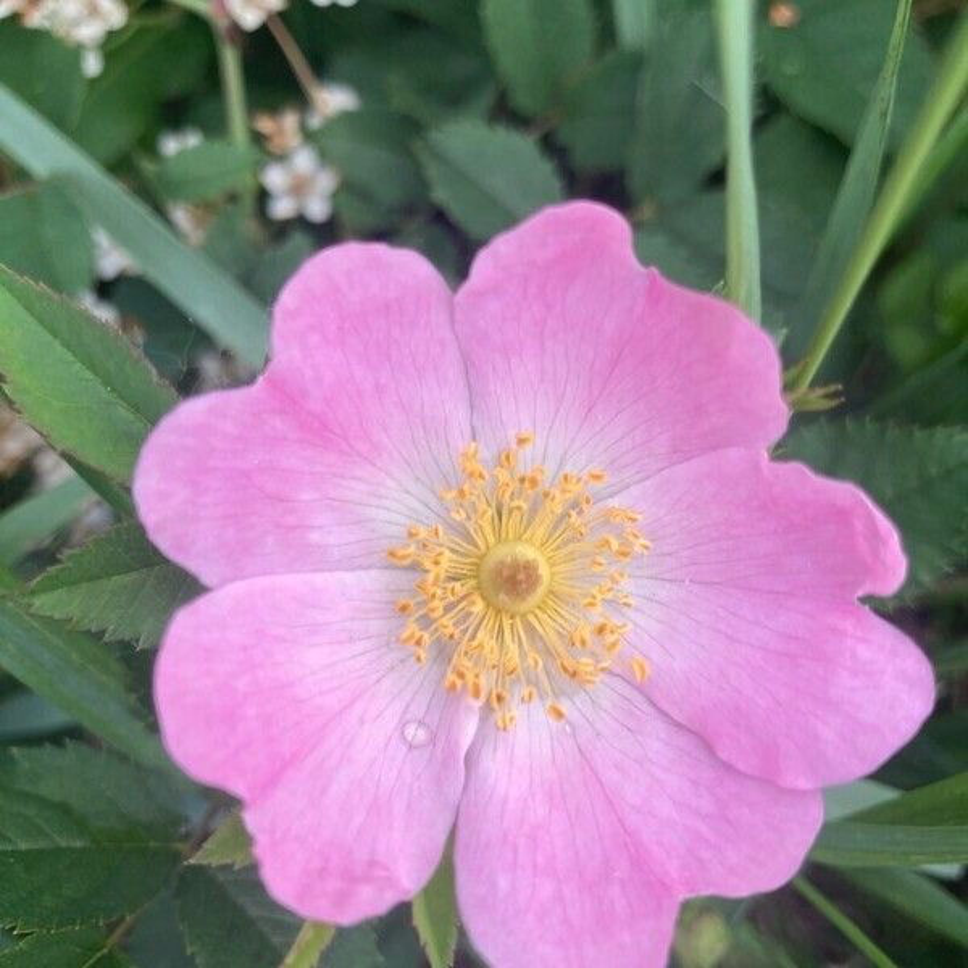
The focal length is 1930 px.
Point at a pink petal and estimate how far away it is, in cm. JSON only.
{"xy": [612, 831], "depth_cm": 11.8}
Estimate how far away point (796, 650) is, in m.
0.118
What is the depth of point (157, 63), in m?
0.159
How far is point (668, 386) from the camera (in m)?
0.117
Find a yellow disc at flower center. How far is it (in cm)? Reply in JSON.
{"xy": [513, 576], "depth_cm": 12.6}
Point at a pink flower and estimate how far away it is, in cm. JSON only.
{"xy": [523, 597], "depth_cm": 12.7}
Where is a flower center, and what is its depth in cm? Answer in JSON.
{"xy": [520, 583], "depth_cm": 12.6}
